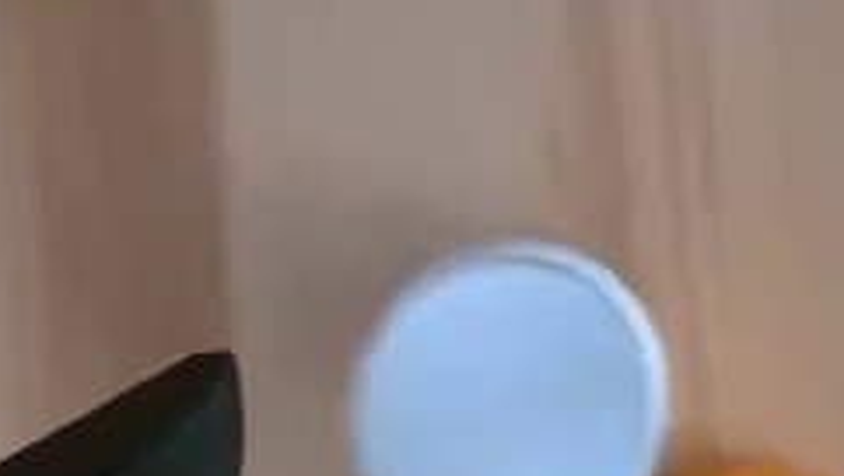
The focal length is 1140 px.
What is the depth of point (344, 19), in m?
0.20
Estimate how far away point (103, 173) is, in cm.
20.7
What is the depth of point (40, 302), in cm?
20.7
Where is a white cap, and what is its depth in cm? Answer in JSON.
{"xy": [509, 390], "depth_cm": 13.0}
